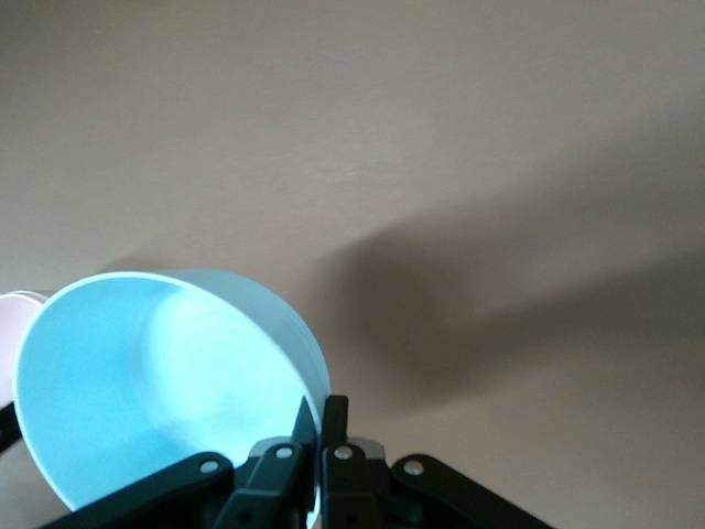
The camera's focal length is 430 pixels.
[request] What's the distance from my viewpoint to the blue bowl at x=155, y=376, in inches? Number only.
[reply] 7.5
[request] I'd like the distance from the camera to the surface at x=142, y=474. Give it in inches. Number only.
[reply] 7.0
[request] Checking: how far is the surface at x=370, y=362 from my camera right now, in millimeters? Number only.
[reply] 292
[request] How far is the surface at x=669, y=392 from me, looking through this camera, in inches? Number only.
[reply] 9.3
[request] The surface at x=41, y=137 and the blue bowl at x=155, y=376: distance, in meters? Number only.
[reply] 0.273
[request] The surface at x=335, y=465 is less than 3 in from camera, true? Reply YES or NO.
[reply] NO
